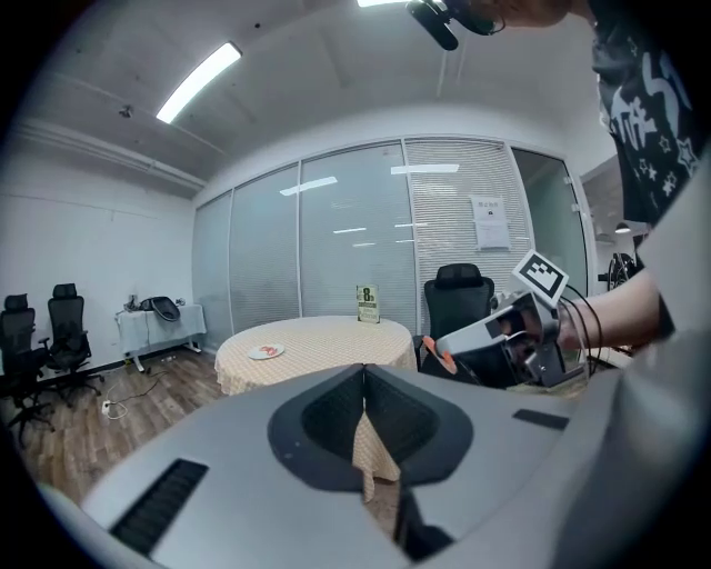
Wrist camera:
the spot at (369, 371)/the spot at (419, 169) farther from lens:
the spot at (419, 169)
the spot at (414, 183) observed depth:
1.34 m
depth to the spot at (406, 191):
1.36 m
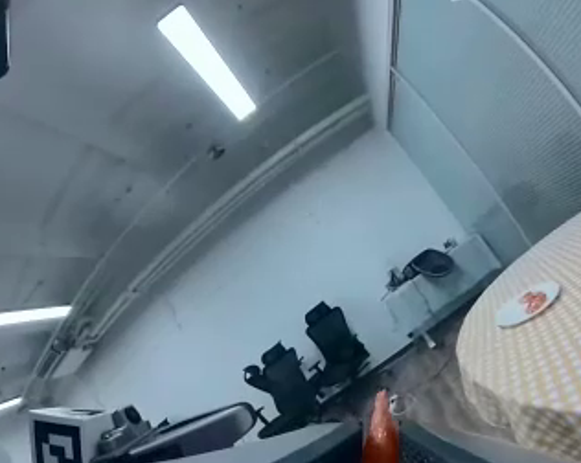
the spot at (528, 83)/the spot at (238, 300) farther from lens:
the spot at (238, 300)
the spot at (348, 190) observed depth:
3.47 m
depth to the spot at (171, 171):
3.74 m
